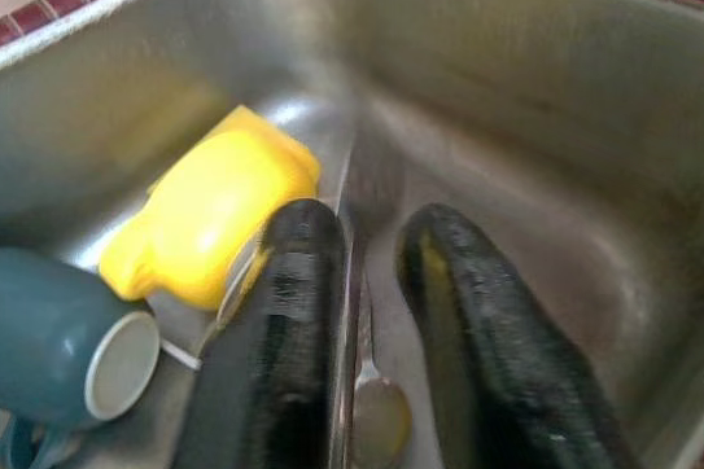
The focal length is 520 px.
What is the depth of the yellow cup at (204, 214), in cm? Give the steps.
Physical size ≈ 5.5 cm
Opposite edges: (162, 176), (243, 249)
Size in pixels = √((243 - 162)² + (249 - 176)²) = 109 px
Distance = focal length × physical size / size in pixels = 520 × 5.5 / 109 = 26.2 cm
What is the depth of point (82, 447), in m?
0.290
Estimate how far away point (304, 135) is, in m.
0.395
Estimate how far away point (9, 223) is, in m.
0.302
